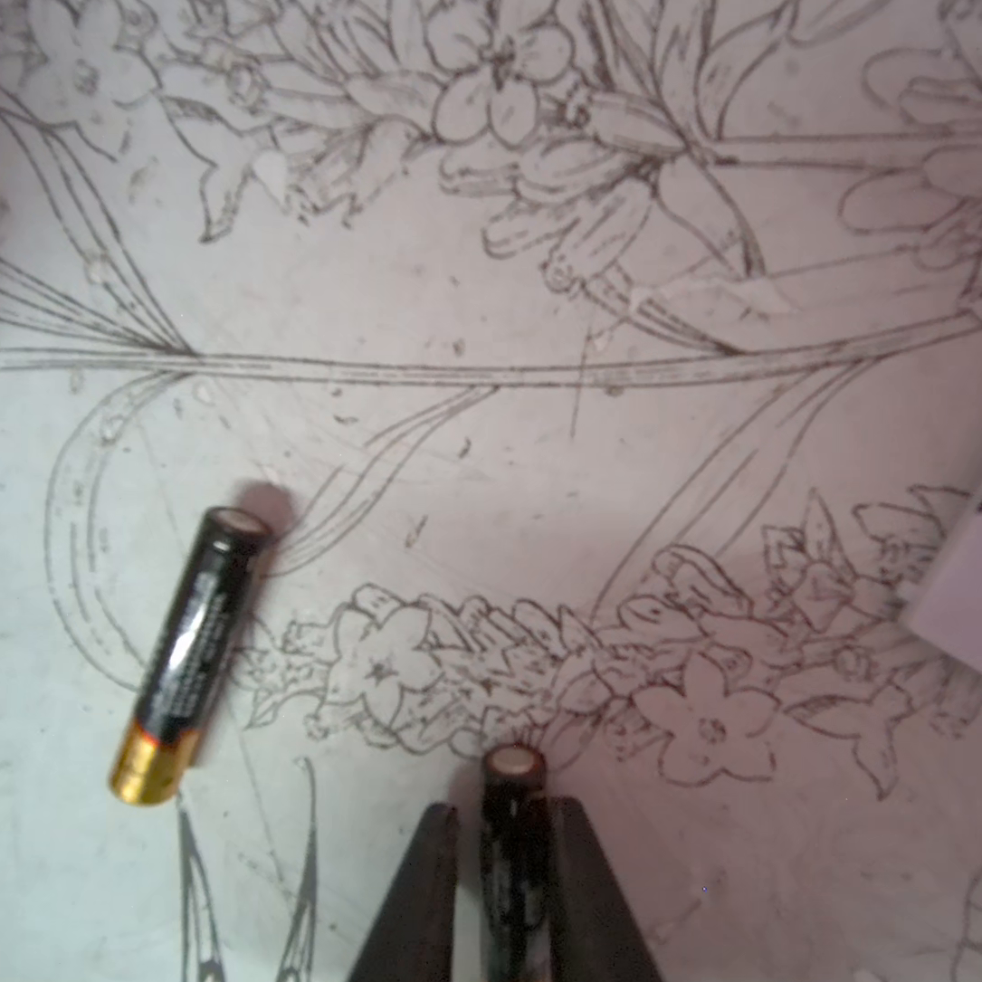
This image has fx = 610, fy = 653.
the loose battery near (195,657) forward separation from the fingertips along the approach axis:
0.7 centimetres.
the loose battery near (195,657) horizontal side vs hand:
Left.
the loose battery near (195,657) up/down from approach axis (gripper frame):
Up by 2.8 centimetres.
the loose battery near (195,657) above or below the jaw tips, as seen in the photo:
Above.
